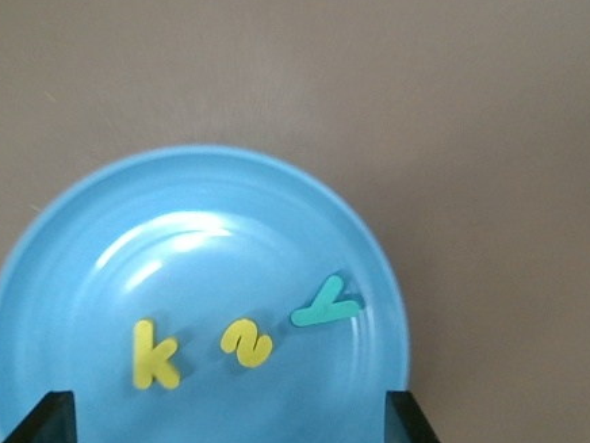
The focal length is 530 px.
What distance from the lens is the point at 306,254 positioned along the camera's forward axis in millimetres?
272

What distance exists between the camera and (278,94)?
28.0 cm

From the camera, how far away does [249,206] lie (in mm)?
267

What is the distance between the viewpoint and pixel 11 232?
257 mm

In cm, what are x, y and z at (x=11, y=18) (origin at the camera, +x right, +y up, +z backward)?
(-14.6, 10.5, -25.8)

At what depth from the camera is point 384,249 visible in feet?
0.942

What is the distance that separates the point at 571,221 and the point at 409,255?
9.8cm

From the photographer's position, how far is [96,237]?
10.00 inches

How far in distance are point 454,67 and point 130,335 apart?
22.6 centimetres

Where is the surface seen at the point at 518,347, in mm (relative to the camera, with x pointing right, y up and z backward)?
(123, -69, -298)

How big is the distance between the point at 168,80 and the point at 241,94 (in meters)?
0.039

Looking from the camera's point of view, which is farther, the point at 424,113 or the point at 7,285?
the point at 424,113

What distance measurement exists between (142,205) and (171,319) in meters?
0.059

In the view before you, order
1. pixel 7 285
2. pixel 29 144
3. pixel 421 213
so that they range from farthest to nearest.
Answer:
1. pixel 421 213
2. pixel 29 144
3. pixel 7 285

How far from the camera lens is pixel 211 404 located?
0.264 meters

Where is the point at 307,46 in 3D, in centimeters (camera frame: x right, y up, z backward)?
(0.7, 9.5, -28.2)

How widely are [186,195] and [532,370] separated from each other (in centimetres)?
21.2

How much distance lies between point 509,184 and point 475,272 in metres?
0.053

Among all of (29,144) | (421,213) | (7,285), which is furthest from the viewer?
(421,213)

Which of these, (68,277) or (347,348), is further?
(347,348)

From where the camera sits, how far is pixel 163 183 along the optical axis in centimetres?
25.7

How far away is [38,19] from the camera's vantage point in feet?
0.853

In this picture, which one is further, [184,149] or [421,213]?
[421,213]
